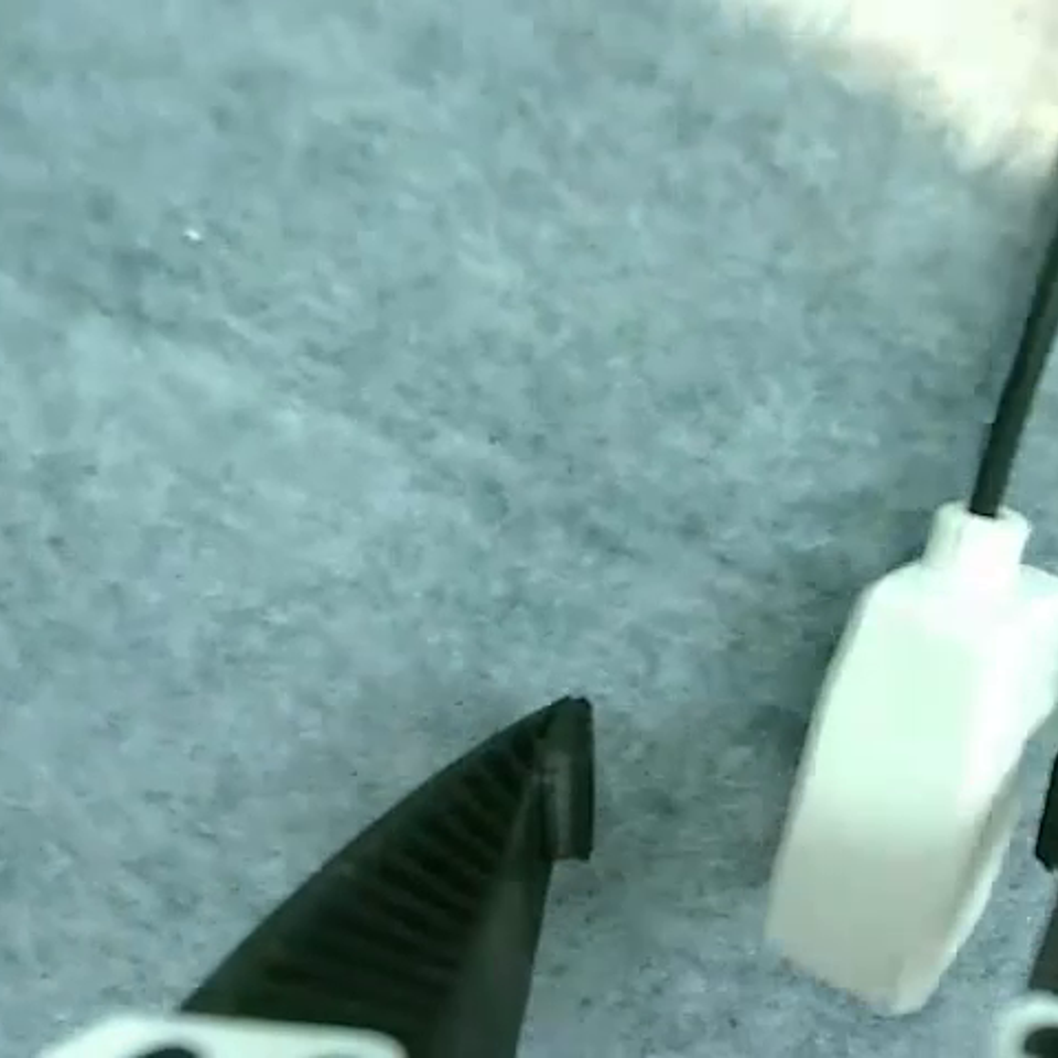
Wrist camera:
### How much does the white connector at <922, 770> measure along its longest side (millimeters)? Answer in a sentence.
It's 62 mm long.

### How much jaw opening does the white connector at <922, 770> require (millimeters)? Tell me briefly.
About 24 mm, judging by the image.

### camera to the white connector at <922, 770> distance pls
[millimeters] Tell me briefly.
114 mm or so.

